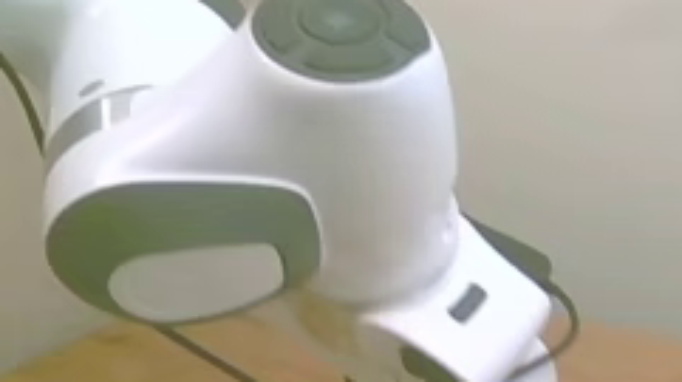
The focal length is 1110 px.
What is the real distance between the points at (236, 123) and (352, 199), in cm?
5.8
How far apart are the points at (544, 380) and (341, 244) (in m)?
0.14
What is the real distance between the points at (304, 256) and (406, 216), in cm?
4.6
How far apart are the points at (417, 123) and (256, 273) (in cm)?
9.0
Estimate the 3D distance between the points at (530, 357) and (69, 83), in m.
0.25
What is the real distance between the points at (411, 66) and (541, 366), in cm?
18.3
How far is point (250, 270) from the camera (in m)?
0.45
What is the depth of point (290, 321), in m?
0.61
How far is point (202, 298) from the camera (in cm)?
45.6
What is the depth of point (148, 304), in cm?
45.3
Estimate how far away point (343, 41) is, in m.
0.43
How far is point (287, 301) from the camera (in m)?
0.60
